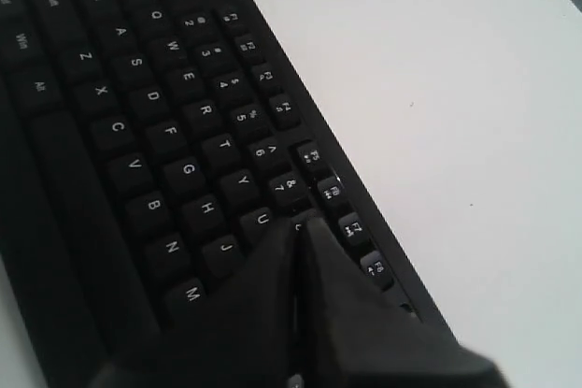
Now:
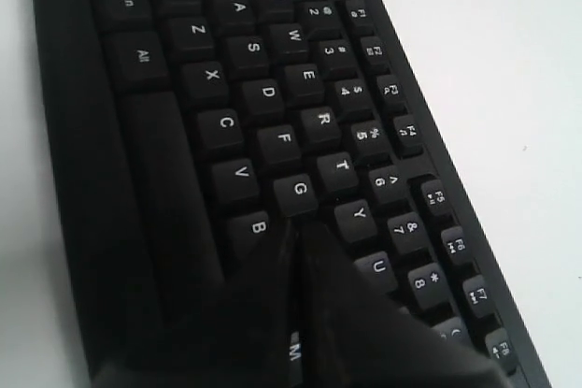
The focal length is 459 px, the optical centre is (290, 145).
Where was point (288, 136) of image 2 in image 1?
[174, 129]
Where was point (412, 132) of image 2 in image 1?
[287, 107]
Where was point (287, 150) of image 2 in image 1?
[174, 140]
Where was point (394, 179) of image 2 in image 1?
[273, 148]
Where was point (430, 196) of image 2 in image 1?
[306, 157]
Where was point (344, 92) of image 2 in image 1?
[222, 85]
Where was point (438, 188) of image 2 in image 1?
[313, 149]
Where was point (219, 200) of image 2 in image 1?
[116, 189]
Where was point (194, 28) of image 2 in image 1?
[82, 56]
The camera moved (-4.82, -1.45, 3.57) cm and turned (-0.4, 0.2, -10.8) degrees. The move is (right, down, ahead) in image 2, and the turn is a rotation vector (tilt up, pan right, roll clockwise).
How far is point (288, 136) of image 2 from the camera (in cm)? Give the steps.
Same point in image 1: (174, 129)
Lens distortion: small
With the camera's turn undone = (174, 129) rotated by (0.4, -0.2, 10.8) degrees = (178, 104)
Parallax in x = 178 - 288 = -110 px
Pixels from centre = 178 - 290 = -112 px
Depth = (focal length * move right - pixels from centre * move ahead) / parallax = (459 * (-4.82) - (-112) * 3.57) / (-110) = (-2212.38 - (-399.84)) / (-110) = -1812.54 / (-110) = 16.5 cm
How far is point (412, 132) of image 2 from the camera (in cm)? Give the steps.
Same point in image 1: (287, 107)
Lens distortion: small
With the camera's turn undone = (287, 107) rotated by (0.4, -0.2, 10.8) degrees = (293, 104)
Parallax in x = 293 - 412 = -119 px
Pixels from centre = 293 - 290 = 3 px
Depth = (focal length * move right - pixels from centre * move ahead) / parallax = (459 * (-4.82) - 3 * 3.57) / (-119) = (-2212.38 - 10.71) / (-119) = -2223.09 / (-119) = 18.7 cm
